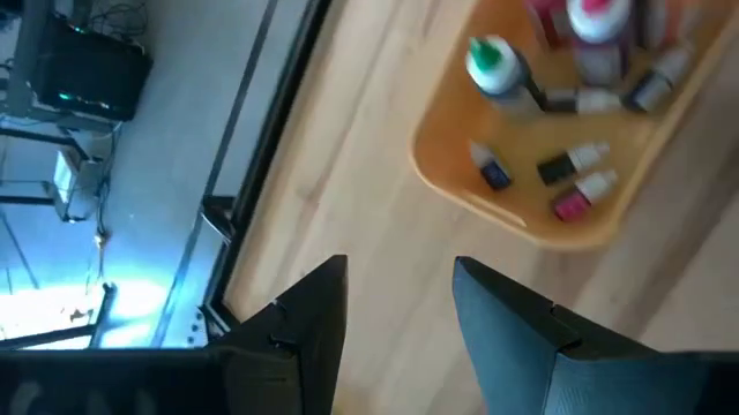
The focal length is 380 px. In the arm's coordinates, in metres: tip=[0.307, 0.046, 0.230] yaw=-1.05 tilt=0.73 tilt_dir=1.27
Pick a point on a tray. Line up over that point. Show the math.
Tray: pixel (463, 120)
Where the gripper would land: (533, 273)
Offset right in the picture ≈ -0.037 m
Offset up in the picture ≈ 0.121 m
Picture right, in the arm's axes = (cos(yaw), sin(yaw)) = (cos(-1.05), sin(-1.05)) = (0.498, -0.867)
Picture up, in the arm's axes = (-sin(yaw), cos(yaw)) = (0.867, 0.498)
Move = offset right × picture right + offset up × picture up = -0.037 × (0.498, -0.867) + 0.121 × (0.867, 0.498) = (0.086, 0.092) m
Goal = tip + move = (0.307, 0.046) + (0.086, 0.092) = (0.393, 0.138) m
Distance to move = √(0.086² + 0.092²) = 0.126 m
Lined up to begin with (within 0.02 m)? 0.126 ≥ 0.02, so no
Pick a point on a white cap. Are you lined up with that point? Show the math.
White cap: pixel (594, 186)
Where the gripper would land: (533, 273)
Offset right in the picture ≈ 0.049 m
Offset up in the picture ≈ 0.061 m
Picture right, in the arm's axes = (cos(yaw), sin(yaw)) = (cos(-1.05), sin(-1.05)) = (0.498, -0.867)
Picture up, in the arm's axes = (-sin(yaw), cos(yaw)) = (0.867, 0.498)
Move = offset right × picture right + offset up × picture up = 0.049 × (0.498, -0.867) + 0.061 × (0.867, 0.498) = (0.077, -0.012) m
Goal = tip + move = (0.307, 0.046) + (0.077, -0.012) = (0.384, 0.034) m
Distance to move = √(0.077² + (-0.012)²) = 0.078 m
Lined up (within 0.02 m)? 0.078 ≥ 0.02, so no
